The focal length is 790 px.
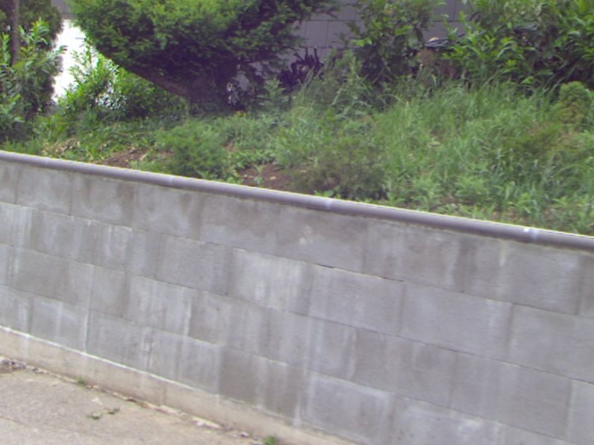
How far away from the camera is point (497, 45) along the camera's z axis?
285 inches

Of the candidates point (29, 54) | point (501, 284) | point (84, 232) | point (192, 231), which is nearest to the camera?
point (501, 284)

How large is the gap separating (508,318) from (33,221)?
299 centimetres

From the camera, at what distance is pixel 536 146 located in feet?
17.7

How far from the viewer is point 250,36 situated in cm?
719

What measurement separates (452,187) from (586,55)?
2246 mm

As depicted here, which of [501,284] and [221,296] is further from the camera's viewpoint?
[221,296]

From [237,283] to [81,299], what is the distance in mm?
1147

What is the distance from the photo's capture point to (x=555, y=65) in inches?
305

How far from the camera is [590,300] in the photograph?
10.5ft

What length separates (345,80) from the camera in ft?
20.8

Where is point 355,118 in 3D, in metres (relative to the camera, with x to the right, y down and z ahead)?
(0.49, -0.83, 6.51)

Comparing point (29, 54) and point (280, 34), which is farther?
point (29, 54)

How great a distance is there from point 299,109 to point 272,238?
2.85 metres

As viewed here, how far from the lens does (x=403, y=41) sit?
7.42m

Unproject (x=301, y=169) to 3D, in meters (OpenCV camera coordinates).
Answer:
(0.04, -0.36, 5.64)

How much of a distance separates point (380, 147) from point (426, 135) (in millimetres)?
976

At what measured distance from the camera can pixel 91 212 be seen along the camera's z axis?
4643mm

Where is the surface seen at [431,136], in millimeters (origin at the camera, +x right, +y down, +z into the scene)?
(1036, -643, 6070)

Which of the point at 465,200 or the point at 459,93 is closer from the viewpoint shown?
the point at 465,200

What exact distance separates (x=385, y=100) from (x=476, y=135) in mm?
1511

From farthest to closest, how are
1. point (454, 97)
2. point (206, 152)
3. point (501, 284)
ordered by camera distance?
point (454, 97)
point (206, 152)
point (501, 284)

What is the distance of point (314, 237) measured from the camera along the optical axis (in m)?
3.87
